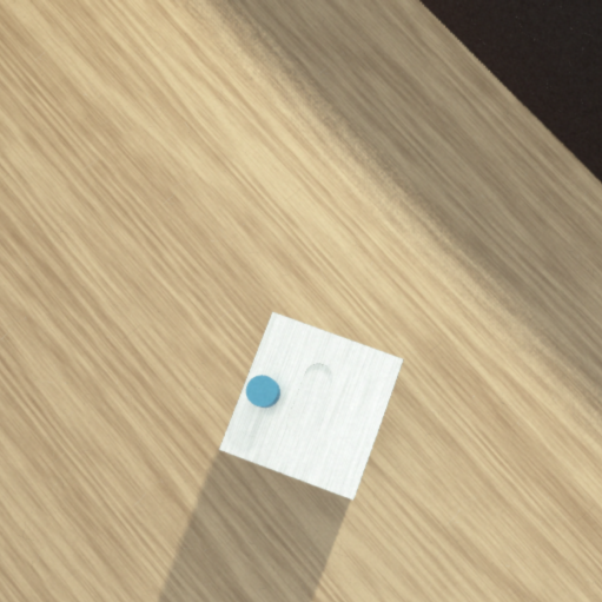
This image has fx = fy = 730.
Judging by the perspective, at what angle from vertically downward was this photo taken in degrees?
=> 12°
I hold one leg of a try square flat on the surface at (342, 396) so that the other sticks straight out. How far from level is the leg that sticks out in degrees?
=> 90°
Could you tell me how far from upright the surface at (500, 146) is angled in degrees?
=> 90°
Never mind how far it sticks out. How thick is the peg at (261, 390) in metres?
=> 0.02 metres
